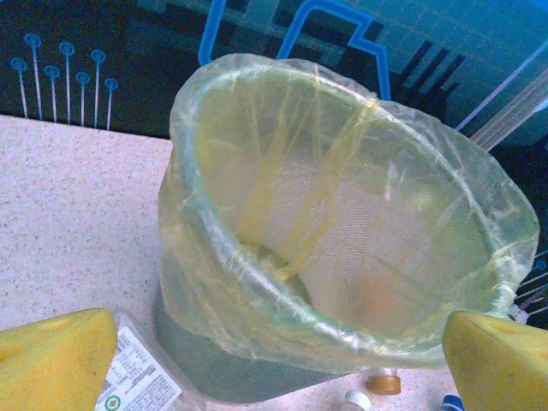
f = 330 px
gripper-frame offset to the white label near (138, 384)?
13 cm left, 21 cm down, 13 cm forward
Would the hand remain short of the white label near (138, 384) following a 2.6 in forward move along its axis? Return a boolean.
true
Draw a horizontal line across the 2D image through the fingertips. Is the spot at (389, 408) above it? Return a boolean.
false
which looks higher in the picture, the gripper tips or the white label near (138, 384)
the gripper tips
